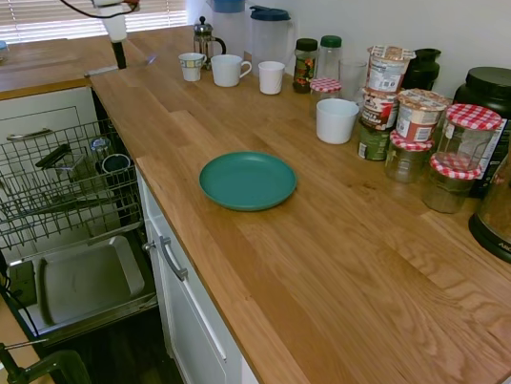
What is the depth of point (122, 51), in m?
0.927
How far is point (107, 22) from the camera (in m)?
0.799
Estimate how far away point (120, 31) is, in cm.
81.7
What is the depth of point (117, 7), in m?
0.799
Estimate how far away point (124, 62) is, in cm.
95.2
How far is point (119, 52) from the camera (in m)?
0.926
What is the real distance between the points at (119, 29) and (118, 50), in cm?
11.3
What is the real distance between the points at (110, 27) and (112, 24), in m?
0.009
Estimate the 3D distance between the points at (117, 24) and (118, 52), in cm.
12.4
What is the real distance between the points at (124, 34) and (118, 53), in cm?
11.2
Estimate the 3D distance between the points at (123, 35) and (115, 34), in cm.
1.7
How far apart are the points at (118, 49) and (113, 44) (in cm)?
1.7
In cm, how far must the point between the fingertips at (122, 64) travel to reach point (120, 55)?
3.1
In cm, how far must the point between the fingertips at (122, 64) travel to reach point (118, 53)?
4.0
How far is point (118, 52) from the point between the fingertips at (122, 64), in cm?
4.3
